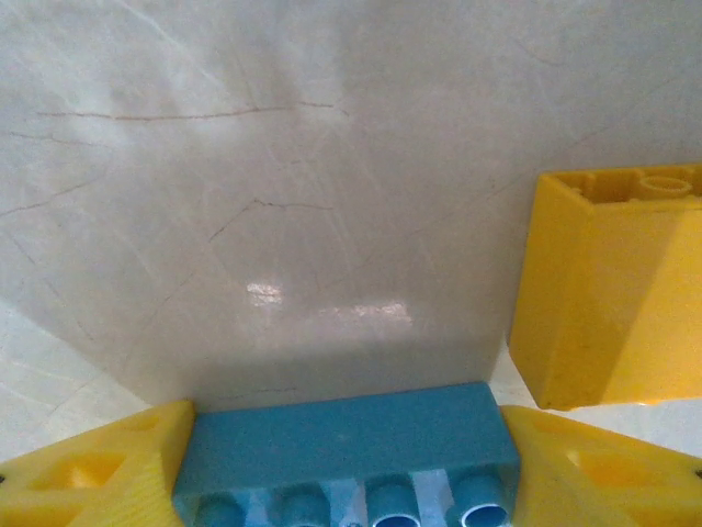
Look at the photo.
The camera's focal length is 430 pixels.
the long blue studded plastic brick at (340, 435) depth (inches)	3.3
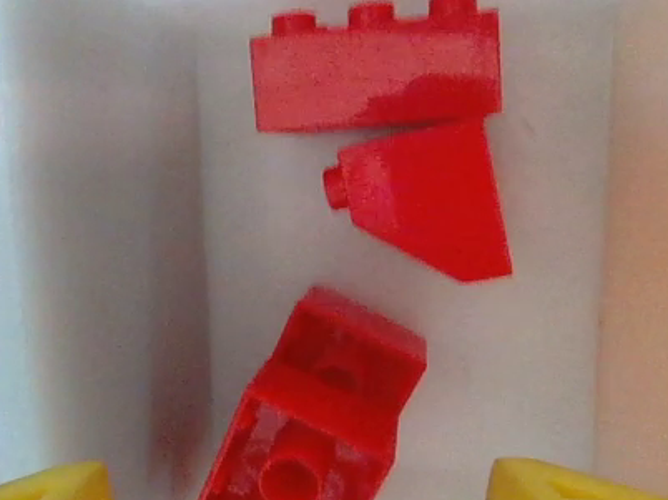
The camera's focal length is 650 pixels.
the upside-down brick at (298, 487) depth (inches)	5.0
